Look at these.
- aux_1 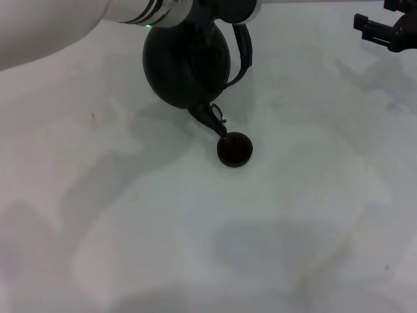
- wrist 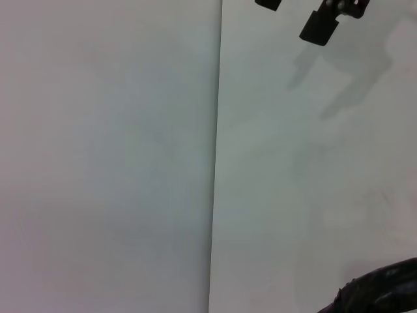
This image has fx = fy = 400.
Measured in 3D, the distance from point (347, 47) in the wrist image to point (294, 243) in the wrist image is 21.2cm.
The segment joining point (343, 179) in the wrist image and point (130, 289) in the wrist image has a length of 22.3cm.
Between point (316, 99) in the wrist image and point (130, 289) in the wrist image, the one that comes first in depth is point (130, 289) in the wrist image.
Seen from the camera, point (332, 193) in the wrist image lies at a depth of 38.3cm.
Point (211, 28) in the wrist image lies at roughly 54.8cm from the camera.
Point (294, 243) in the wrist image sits 39.5cm from the camera.
